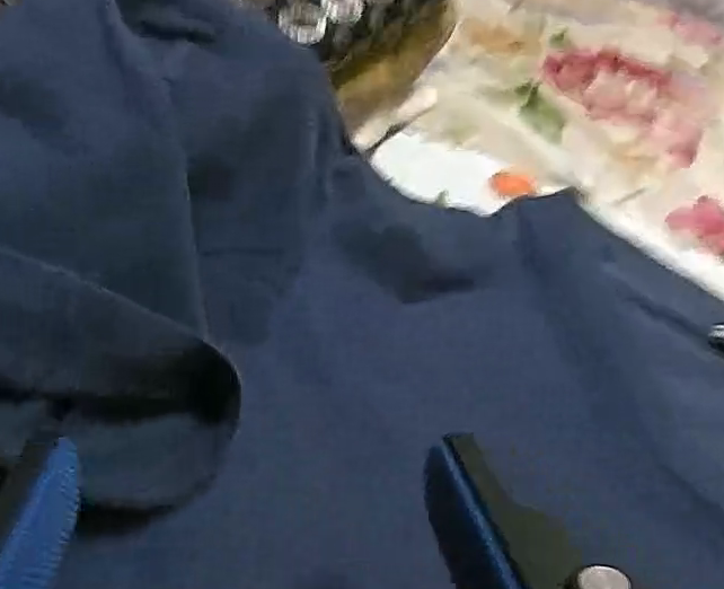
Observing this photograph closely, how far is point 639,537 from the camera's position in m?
0.215

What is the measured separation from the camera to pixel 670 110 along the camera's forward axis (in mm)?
952

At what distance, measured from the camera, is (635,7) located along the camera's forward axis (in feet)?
3.981

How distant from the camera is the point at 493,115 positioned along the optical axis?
0.877 meters

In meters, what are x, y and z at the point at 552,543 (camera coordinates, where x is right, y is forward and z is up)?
(0.026, 0.088, -0.033)

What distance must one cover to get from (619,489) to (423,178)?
177 mm

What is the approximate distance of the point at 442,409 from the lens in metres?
0.240

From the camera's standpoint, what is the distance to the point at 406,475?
22.2 cm

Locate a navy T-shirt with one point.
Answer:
(371, 359)

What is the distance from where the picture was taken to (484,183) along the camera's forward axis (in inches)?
13.46

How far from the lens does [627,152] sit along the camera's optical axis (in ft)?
2.799

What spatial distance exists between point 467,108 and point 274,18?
0.622m

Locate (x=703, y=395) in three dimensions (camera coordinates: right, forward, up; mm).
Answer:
(136, 256, -40)
